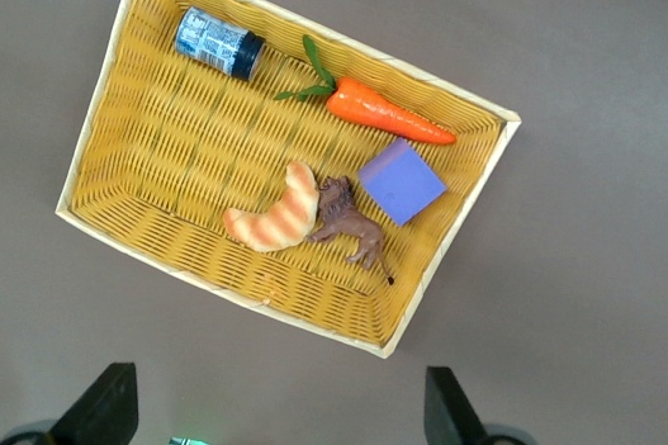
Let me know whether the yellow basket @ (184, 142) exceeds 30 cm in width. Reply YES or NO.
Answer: YES
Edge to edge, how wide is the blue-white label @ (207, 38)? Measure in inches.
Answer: 2.3 in
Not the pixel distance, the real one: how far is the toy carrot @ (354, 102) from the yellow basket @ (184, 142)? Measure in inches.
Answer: 7.7 in
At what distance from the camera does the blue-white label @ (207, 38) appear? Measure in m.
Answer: 0.468 m
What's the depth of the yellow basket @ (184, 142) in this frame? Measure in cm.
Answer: 54.5 cm
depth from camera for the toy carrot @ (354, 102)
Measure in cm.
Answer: 49.4 cm
